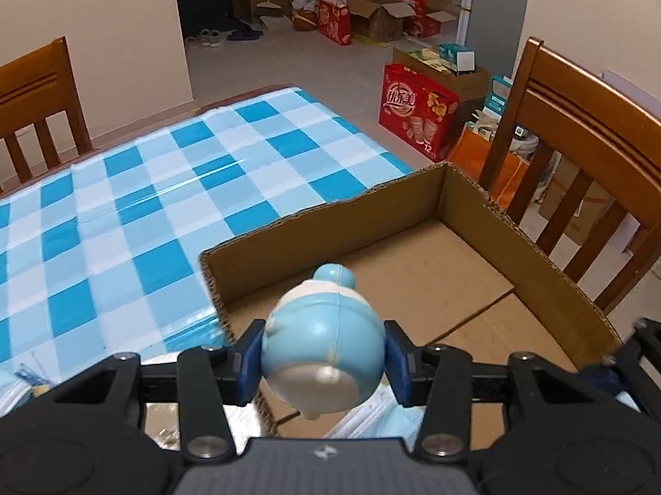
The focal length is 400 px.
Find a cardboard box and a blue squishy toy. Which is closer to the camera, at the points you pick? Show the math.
Cardboard box: at (438, 260), depth: about 37.9 cm
Blue squishy toy: at (322, 342), depth: about 11.8 cm
Compare the depths: 11.8 < 37.9
Closer to the camera: blue squishy toy
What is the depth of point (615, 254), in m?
1.40
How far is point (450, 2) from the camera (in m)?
3.30
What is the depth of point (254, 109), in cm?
61.2
